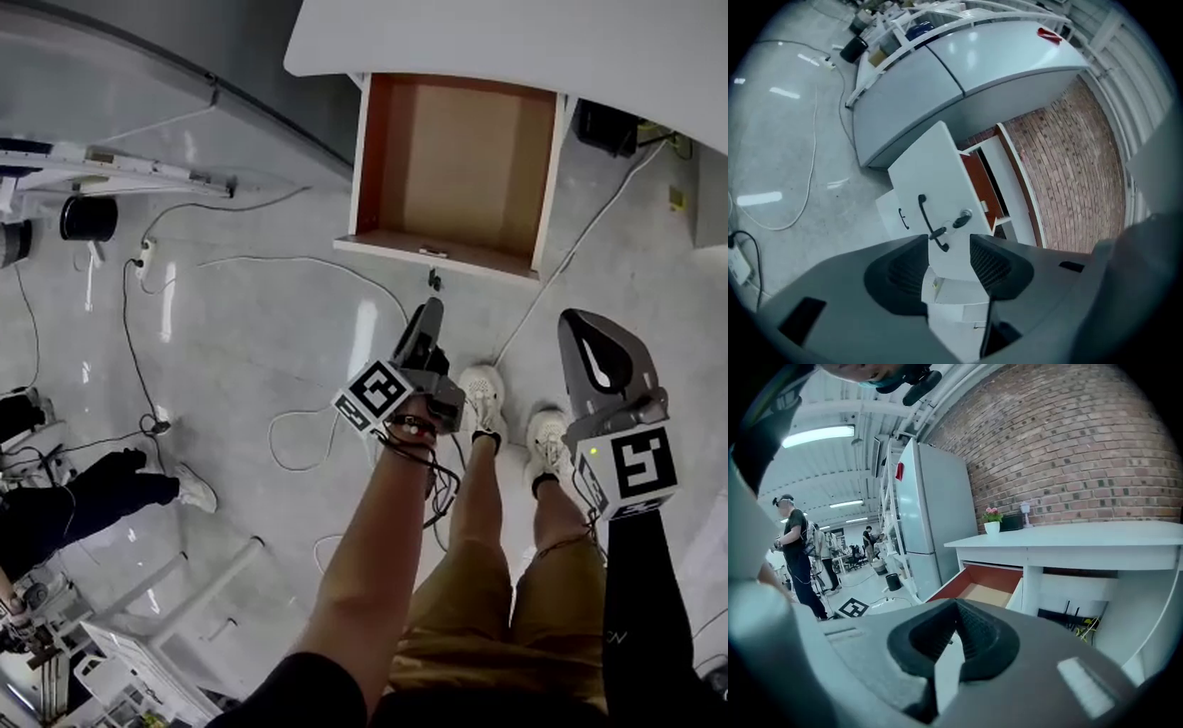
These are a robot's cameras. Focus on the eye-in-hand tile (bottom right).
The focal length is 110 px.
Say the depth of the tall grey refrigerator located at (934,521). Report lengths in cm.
70.7 cm.

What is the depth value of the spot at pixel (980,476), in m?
0.907 m.

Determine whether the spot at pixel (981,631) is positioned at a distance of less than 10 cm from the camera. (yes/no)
Yes.

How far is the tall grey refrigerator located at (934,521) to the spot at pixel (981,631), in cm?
69.8 cm.

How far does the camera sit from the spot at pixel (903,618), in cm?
6.8 cm.

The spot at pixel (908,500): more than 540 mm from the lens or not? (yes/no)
Yes.

